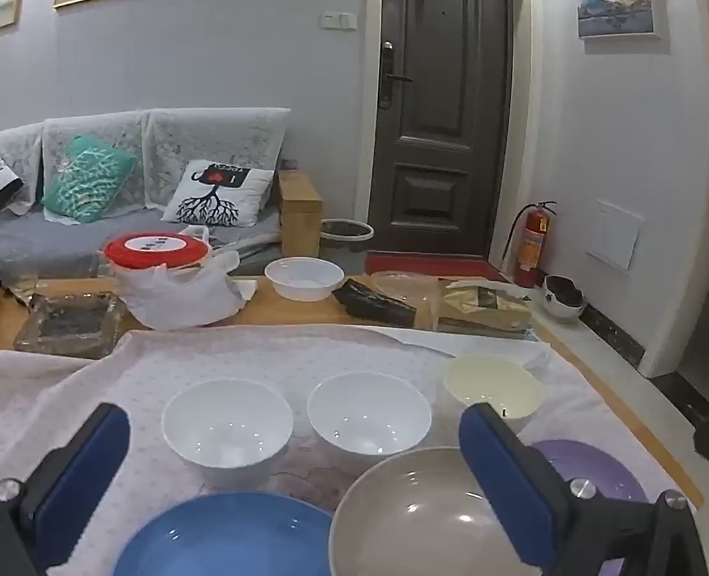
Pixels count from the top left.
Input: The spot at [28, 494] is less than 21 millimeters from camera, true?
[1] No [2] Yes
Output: [1]
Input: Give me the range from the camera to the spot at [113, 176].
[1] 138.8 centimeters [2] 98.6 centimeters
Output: [1]
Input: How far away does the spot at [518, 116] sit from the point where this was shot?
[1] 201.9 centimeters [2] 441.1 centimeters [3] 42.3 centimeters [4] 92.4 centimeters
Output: [1]
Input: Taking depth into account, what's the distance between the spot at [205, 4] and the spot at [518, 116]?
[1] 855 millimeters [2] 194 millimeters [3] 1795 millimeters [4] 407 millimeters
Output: [3]
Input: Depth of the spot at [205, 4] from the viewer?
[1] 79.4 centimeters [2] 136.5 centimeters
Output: [2]
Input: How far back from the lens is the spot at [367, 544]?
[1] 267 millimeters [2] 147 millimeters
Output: [1]
